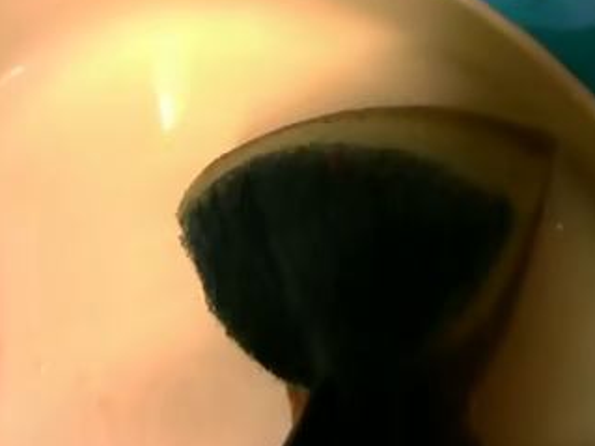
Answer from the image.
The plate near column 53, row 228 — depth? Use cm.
The range from the camera to the plate near column 53, row 228 is 13 cm.
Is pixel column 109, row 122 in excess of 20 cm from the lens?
no
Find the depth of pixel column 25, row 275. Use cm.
Looking through the camera, pixel column 25, row 275 is about 14 cm away.
